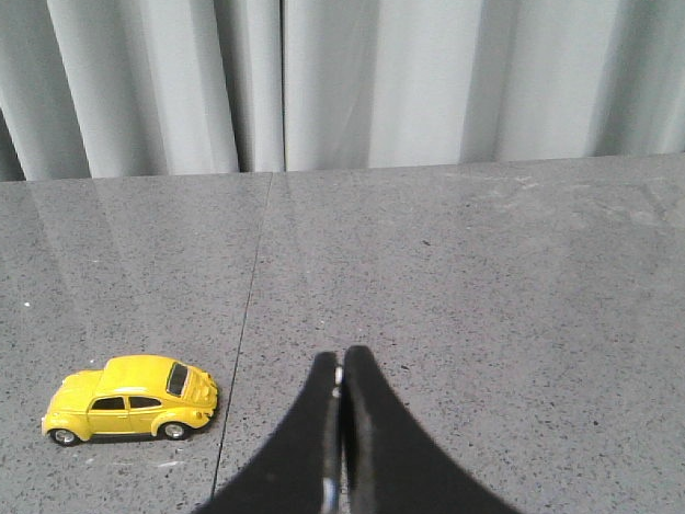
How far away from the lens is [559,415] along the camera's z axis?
0.35 m

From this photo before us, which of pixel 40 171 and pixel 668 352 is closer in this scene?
pixel 668 352

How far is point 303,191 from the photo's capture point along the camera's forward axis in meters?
0.65

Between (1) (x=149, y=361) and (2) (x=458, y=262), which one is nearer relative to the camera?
(1) (x=149, y=361)

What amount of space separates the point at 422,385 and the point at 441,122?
15.82 inches

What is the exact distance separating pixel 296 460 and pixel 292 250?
0.46 metres

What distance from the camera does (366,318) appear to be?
44.2 centimetres

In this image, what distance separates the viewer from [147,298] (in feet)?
1.55

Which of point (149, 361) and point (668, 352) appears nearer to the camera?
point (149, 361)

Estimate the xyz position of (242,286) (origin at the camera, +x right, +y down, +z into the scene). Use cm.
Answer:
(-8.9, 2.6, 48.4)

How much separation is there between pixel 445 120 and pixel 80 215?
447 millimetres

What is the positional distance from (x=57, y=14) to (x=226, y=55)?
180 millimetres

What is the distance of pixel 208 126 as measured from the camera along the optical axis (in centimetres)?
65.9

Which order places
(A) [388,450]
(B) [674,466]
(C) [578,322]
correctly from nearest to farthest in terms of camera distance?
(A) [388,450], (B) [674,466], (C) [578,322]

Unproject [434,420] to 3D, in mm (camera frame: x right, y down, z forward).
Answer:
(60, 106, 354)

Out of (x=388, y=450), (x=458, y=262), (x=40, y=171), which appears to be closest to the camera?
(x=388, y=450)

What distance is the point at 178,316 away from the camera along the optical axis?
452 mm

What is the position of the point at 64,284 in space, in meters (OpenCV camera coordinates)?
(-0.253, 0.025, 0.494)

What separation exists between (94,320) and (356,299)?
8.60 inches

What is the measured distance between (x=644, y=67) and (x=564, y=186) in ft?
0.62

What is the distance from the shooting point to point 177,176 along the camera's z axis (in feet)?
2.26

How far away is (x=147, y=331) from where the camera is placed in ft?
1.43

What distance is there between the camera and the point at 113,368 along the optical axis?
0.35 meters
